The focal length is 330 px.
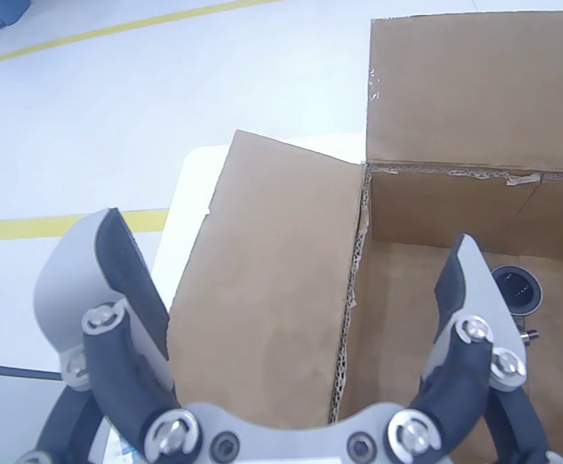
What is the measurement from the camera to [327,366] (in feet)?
0.704

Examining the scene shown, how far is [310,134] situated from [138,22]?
5.211ft

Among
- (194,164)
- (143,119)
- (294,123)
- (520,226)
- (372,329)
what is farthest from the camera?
(143,119)

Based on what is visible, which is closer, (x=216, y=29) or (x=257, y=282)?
(x=257, y=282)

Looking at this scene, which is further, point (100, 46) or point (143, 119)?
point (100, 46)

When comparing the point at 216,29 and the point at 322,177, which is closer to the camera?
the point at 322,177

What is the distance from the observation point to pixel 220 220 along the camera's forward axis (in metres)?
0.247

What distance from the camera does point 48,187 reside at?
1.558 m

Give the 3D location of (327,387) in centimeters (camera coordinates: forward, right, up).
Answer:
(21.0, 2.9, -10.0)

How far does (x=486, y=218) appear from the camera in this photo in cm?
31.7

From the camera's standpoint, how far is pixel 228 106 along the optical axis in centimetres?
154.5

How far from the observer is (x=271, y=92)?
60.03 inches

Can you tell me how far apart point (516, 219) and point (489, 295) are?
0.280 m

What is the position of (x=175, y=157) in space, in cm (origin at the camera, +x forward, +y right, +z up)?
(146.6, -46.9, 33.2)

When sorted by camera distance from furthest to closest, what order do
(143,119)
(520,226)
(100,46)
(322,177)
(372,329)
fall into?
(100,46)
(143,119)
(372,329)
(520,226)
(322,177)

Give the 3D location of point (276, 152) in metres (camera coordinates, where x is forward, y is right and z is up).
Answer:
(0.273, -0.004, 0.067)

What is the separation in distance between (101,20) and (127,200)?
1652 millimetres

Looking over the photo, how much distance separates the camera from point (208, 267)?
23.5 cm

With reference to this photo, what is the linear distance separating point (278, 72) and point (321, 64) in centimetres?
21.4

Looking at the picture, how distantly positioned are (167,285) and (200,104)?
1333 millimetres

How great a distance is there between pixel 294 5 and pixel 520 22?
1.964 m

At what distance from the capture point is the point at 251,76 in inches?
63.24

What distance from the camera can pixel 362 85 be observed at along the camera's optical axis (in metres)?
1.414
